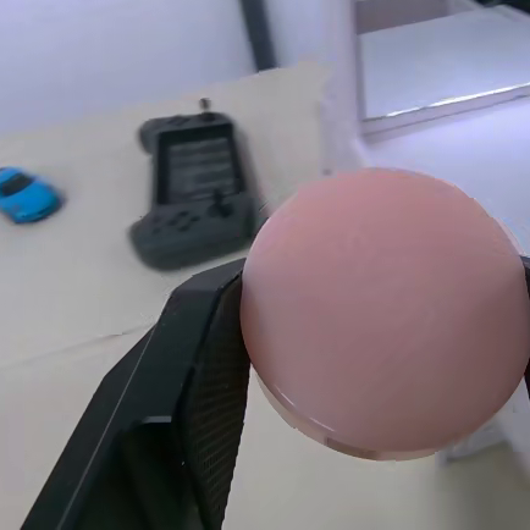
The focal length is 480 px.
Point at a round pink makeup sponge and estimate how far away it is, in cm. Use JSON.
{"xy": [387, 316], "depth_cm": 7.9}
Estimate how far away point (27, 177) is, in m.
0.45
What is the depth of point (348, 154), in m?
0.25
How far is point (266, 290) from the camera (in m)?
0.08
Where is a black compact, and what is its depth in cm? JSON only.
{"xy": [203, 217], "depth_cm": 36.1}
